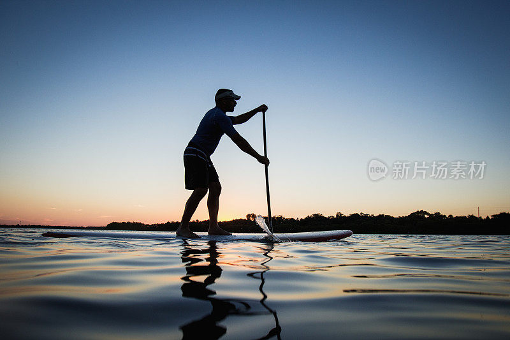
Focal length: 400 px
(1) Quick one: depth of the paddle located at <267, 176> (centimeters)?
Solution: Estimated at 482.2 cm.
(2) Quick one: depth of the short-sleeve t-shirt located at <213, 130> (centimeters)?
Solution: Estimated at 432.5 cm.
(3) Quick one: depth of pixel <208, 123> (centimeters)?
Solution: Estimated at 429.4 cm.
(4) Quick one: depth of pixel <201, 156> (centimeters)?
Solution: Estimated at 426.8 cm.
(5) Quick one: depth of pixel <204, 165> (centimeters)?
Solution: Estimated at 425.1 cm.
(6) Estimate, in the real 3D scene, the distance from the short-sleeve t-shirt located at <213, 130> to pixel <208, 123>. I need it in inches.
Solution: It's about 3.6 in.
